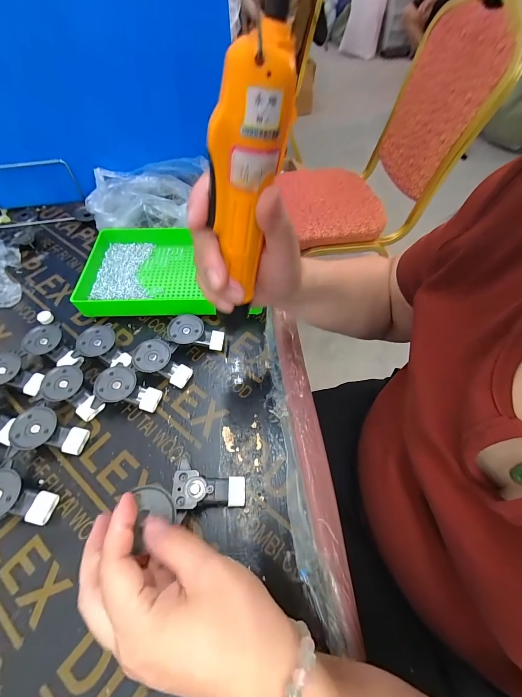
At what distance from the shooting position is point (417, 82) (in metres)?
0.94

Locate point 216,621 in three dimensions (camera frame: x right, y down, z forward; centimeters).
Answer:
(-2.4, 14.7, 16.5)

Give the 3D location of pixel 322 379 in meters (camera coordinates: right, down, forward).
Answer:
(0.207, 0.106, 1.039)

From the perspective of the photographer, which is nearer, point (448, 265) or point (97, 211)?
point (448, 265)

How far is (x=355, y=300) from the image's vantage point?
1.156ft

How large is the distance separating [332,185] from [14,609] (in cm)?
122.2

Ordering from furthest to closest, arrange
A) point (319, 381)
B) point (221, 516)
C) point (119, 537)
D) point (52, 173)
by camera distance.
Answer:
1. point (319, 381)
2. point (52, 173)
3. point (221, 516)
4. point (119, 537)

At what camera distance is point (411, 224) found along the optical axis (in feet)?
3.25

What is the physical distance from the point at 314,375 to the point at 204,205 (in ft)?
2.92

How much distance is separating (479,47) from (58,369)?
45.16 inches

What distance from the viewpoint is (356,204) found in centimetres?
105.0

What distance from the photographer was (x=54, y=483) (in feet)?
1.00

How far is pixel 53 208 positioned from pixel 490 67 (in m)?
1.02

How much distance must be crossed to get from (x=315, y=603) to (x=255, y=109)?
346mm

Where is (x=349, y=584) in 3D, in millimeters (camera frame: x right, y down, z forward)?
(75, 199, 259)

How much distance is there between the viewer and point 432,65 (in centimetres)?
89.3

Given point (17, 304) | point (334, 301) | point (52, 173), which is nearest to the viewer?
point (334, 301)

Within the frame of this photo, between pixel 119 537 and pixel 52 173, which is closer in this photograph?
pixel 119 537

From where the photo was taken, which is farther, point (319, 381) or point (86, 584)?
point (319, 381)

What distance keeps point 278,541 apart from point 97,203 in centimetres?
50.3

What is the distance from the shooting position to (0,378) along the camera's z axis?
0.34 meters

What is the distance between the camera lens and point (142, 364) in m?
0.35

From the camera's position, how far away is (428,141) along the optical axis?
2.956ft
